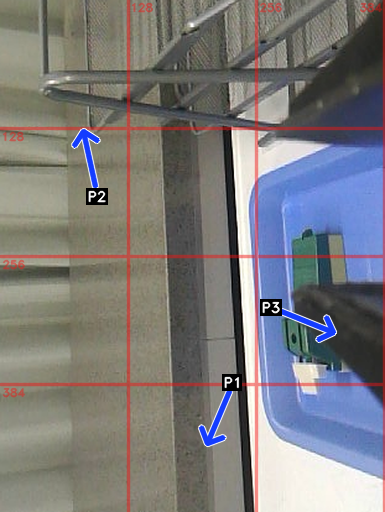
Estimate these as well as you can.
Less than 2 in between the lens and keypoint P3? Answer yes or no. No
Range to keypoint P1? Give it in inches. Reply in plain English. Roughly 28.3 in from the viewpoint.
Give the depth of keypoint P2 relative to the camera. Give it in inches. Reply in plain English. It's roughly 44.7 in from the lens.
